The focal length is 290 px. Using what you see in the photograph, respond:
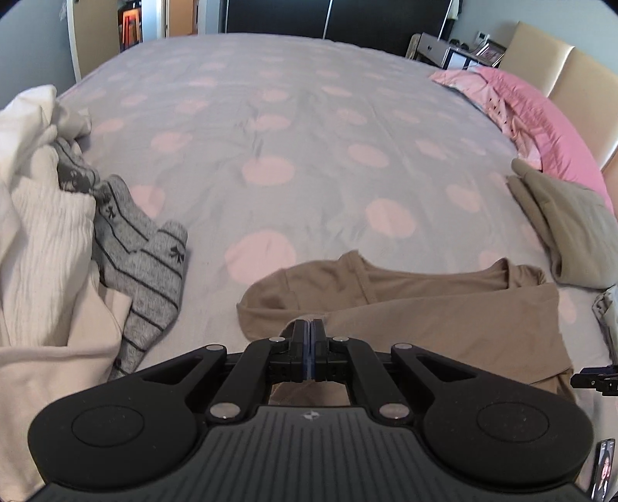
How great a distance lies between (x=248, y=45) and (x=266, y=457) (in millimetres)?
1127

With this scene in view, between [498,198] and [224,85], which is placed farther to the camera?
[224,85]

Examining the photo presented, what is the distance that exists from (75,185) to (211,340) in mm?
222

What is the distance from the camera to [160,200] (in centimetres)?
32.1

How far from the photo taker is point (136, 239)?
280mm

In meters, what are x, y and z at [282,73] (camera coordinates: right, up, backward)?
(-0.074, 0.498, -0.652)

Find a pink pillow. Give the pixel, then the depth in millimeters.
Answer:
(541, 123), 603 millimeters

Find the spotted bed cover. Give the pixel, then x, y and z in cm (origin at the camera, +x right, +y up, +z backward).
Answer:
[289, 116], at (-4.0, 27.2, -49.9)

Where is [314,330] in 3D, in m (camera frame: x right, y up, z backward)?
(0.002, -0.031, -0.125)

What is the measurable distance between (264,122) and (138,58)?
0.733 m

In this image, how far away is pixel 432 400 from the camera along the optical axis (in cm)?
6.3

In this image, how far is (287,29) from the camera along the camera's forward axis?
1546mm

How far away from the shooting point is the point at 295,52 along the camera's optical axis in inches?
31.74

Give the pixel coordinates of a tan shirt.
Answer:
(444, 320)

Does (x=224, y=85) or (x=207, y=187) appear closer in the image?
(x=207, y=187)

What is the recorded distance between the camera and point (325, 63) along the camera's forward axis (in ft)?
2.517

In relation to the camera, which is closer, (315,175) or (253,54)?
(315,175)

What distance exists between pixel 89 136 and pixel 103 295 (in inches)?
15.51

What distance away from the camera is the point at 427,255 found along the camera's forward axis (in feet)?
1.130

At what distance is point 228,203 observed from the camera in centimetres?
33.4
